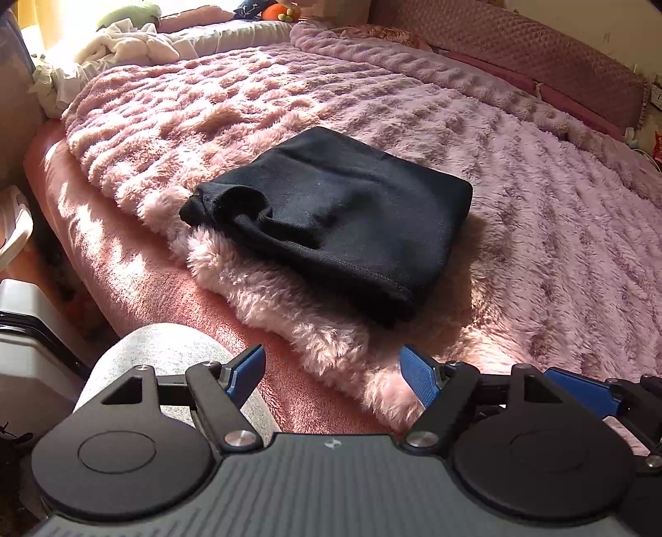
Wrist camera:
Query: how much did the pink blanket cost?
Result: can't tell from the photo
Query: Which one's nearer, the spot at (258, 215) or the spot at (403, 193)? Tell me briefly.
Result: Closer: the spot at (258, 215)
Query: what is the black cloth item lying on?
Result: it's lying on the fluffy pink blanket on the bed.
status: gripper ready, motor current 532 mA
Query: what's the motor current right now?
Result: 532 mA
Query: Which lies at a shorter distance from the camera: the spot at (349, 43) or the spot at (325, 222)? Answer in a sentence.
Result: The spot at (325, 222) is closer to the camera.
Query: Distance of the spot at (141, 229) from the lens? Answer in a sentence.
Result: It's about 11.6 inches away.
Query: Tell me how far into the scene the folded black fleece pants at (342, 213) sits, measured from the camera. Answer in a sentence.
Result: The folded black fleece pants at (342, 213) sit about 10.0 inches away.
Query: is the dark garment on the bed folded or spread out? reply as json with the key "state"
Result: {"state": "folded"}
